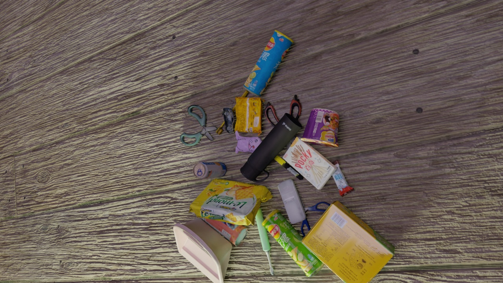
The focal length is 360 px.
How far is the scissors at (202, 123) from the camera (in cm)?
134.3
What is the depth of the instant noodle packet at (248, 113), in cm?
121.9
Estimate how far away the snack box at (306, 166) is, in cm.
110.2
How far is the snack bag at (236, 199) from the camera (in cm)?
118.7
